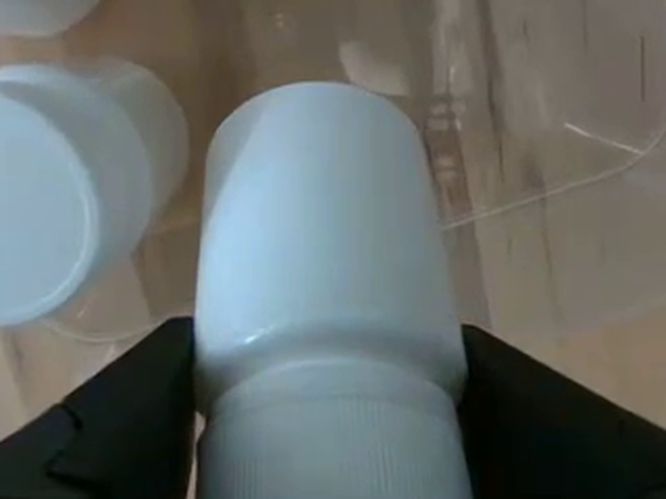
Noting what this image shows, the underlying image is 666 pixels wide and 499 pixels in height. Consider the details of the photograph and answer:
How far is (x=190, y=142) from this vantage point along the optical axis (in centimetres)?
18.1

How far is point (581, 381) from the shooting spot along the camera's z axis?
0.211m

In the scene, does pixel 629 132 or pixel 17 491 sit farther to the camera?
pixel 629 132

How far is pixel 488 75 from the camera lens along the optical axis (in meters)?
0.185

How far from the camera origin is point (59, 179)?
104mm

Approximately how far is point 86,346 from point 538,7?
15.9 cm

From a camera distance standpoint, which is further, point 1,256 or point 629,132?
point 629,132

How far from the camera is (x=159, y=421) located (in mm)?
78

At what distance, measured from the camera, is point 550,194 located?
19.5cm

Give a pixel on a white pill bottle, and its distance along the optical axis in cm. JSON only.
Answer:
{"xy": [325, 279], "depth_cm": 9.3}

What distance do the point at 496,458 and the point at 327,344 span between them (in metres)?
0.026

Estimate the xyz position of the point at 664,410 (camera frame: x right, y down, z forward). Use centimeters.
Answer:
(10.1, 4.9, 21.6)

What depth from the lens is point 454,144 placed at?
189 mm

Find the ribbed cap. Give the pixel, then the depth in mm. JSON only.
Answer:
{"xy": [334, 470], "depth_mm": 78}

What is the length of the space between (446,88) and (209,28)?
66 mm

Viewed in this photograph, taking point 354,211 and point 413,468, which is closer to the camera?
point 413,468

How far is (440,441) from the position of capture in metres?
0.084

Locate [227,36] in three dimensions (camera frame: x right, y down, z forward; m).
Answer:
(-0.028, -0.057, 0.178)

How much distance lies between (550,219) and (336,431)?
135 mm
